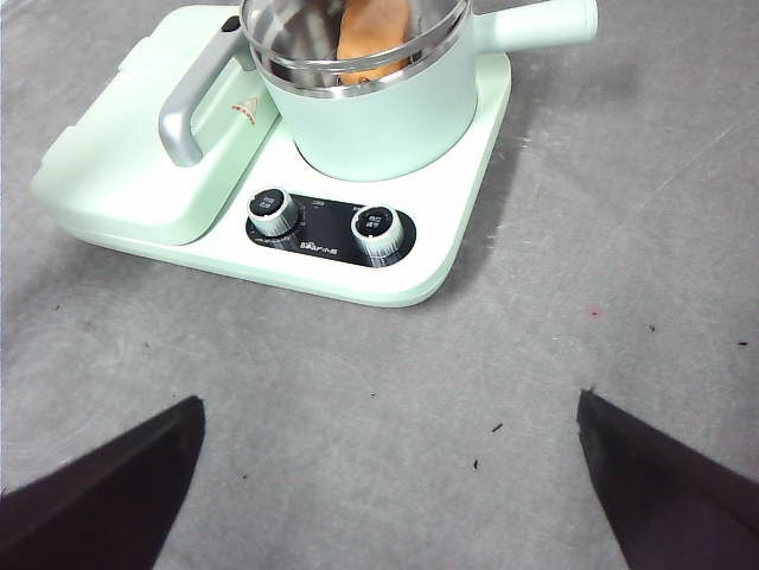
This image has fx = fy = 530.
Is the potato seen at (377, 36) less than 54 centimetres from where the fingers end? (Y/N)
Y
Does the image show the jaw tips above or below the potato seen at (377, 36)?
below
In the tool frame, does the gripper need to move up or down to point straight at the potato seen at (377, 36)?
up
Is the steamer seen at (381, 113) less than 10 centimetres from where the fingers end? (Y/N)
N
